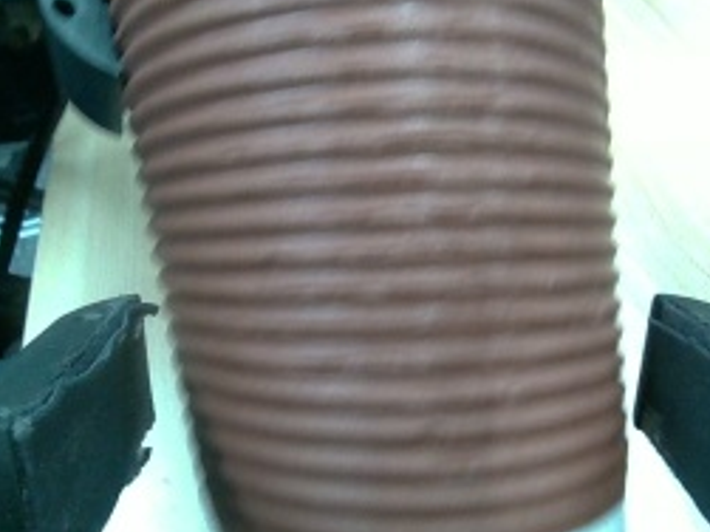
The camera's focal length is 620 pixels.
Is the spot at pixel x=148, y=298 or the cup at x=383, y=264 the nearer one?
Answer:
the cup at x=383, y=264
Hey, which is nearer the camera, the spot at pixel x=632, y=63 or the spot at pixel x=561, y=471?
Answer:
the spot at pixel x=561, y=471
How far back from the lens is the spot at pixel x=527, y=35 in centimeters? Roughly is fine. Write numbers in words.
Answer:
seven centimetres
